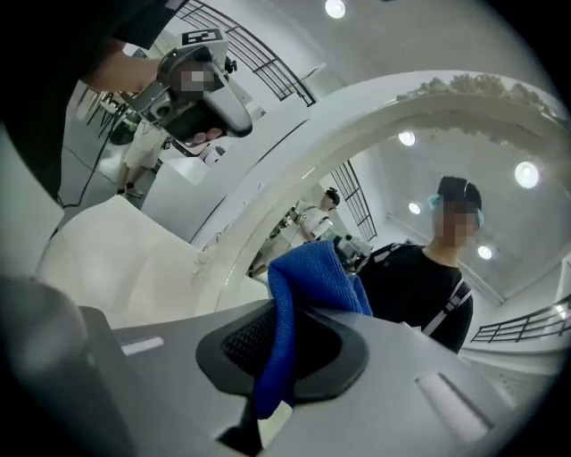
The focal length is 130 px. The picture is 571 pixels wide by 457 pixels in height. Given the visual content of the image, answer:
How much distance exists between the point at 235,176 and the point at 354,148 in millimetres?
1037

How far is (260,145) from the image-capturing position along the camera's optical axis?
3.261 feet

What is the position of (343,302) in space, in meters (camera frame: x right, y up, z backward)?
(0.042, -0.050, -0.084)

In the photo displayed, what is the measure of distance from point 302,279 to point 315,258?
0.02 metres

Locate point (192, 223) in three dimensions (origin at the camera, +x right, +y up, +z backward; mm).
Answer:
(-851, 72, -1099)

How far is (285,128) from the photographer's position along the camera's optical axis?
972 millimetres

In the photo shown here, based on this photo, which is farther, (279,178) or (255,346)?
(279,178)

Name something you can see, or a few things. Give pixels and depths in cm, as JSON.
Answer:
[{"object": "cloth", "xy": [303, 277], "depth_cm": 9.7}]

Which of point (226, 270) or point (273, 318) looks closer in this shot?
point (273, 318)

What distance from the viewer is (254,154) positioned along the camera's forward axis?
3.345 feet

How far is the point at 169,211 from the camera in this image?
0.99m

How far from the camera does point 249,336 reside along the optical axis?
0.07 metres

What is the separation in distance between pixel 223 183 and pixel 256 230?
1005mm

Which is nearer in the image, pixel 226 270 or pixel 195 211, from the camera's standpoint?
pixel 226 270

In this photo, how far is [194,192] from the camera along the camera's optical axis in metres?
1.00

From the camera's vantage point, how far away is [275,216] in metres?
0.27

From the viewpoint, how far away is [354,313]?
0.08m

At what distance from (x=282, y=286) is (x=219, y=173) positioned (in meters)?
1.18
